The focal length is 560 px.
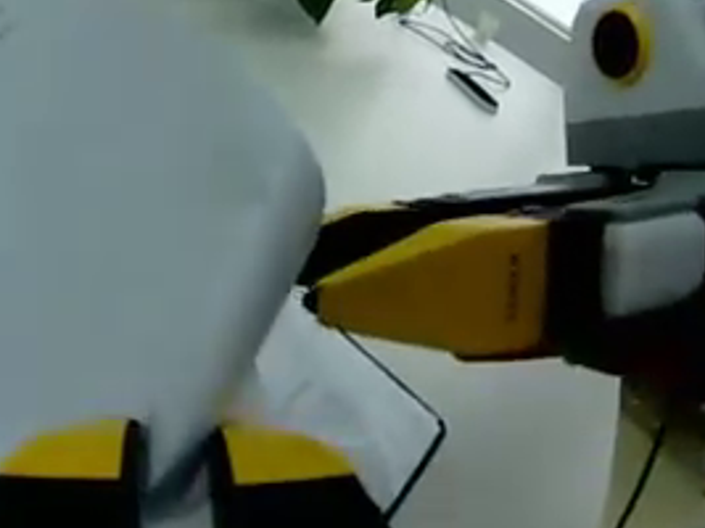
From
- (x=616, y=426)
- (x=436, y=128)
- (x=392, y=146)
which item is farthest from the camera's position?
(x=436, y=128)

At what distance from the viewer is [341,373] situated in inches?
10.49

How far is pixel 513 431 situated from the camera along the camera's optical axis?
0.326 meters

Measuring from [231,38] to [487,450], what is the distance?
0.497 meters

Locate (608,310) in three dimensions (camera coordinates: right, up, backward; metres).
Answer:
(0.060, -0.012, -0.119)

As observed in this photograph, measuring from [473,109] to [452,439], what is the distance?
2.124 ft

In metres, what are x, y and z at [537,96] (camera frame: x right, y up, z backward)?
(0.481, 0.382, -1.298)

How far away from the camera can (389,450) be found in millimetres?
245

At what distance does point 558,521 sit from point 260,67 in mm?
489

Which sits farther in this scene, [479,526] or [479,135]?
[479,135]

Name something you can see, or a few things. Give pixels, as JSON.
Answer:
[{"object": "paper", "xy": [35, 220]}]

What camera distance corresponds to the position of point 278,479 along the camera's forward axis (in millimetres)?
89

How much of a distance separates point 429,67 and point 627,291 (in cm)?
87.2

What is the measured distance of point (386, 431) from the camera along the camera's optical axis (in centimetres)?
25.3

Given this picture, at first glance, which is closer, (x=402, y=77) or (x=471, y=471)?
(x=471, y=471)

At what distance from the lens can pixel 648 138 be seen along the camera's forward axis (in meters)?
0.168

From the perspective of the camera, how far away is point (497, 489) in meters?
0.285

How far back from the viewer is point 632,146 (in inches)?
6.92
